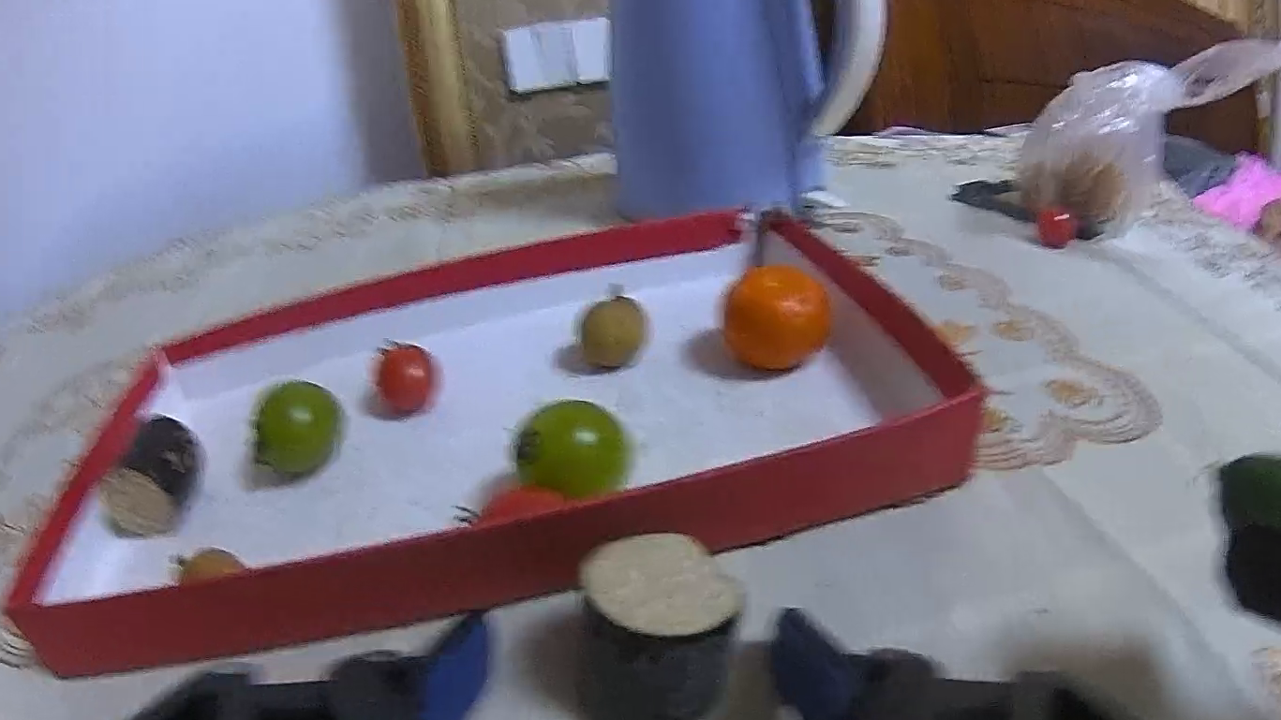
[request] For my lab report, what is the width of the orange seen at (775,324)?
[reply] 0.042 meters.
[request] Between the green tomato seen at (572,450) and the red cherry tomato seen at (406,374), which is nearer the lens?
[reply] The green tomato.
[request] Nearer to camera: the blue kettle seen at (723,95), or the orange seen at (775,324)?
[reply] The orange.
[request] Could you work out the distance between the red cherry tomato seen at (406,374) and the orange seen at (775,324)?
[reply] 0.143 meters.
